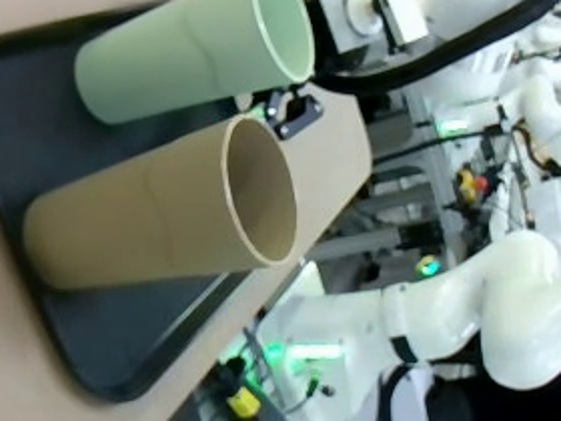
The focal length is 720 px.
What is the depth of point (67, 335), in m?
0.443
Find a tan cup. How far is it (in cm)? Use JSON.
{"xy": [201, 205], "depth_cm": 35.7}
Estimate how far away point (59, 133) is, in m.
0.461
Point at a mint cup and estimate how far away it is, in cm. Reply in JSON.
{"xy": [231, 39], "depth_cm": 42.5}
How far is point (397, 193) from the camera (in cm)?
217.2
